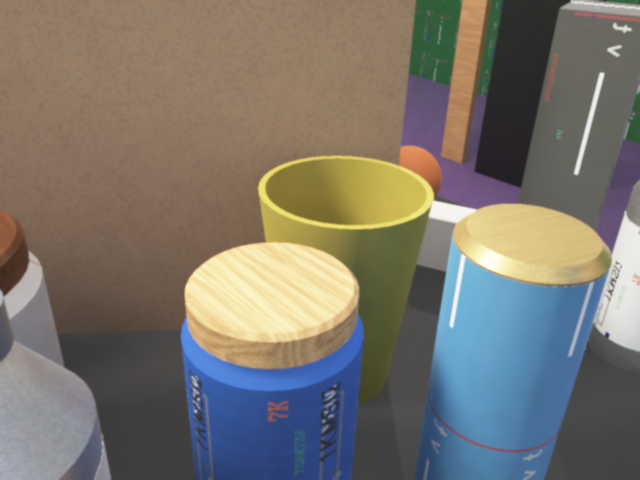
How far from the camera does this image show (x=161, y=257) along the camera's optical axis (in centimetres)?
34.2

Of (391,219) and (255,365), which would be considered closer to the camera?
(255,365)

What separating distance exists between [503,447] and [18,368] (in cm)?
16.6

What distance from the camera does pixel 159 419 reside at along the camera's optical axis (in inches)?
11.95

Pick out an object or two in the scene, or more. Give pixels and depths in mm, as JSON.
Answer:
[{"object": "can", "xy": [509, 342], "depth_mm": 199}]

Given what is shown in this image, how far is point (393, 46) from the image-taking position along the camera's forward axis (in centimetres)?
29.7

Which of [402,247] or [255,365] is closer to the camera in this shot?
[255,365]

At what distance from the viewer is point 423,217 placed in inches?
10.49

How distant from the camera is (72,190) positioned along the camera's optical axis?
1.040 feet

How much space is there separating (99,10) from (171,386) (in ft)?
0.632

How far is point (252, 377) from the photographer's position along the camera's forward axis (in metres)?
0.196

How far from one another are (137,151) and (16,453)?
18.9 cm

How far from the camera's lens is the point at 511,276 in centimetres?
18.8

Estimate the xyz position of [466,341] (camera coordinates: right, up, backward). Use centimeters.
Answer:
(5.1, -3.6, -20.9)

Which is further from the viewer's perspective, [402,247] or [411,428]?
[411,428]

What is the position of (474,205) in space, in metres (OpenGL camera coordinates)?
(0.698, 0.156, -2.700)

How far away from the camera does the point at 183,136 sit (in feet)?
1.013

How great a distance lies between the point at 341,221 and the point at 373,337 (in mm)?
72
